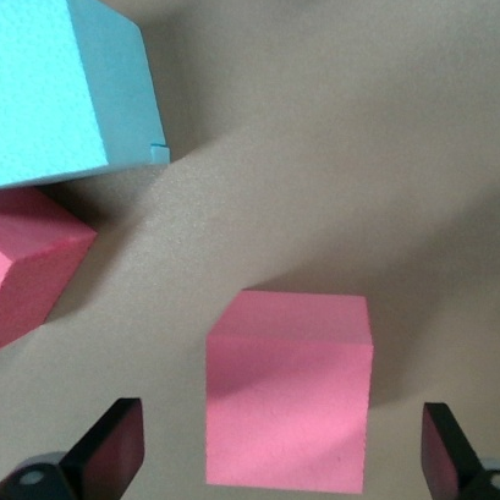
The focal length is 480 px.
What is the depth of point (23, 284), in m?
0.185
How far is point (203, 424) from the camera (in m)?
0.242
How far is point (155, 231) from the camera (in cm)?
22.2
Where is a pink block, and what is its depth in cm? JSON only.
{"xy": [289, 355], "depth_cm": 16.8}
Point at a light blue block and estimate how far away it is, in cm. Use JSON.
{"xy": [36, 92], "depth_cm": 15.2}
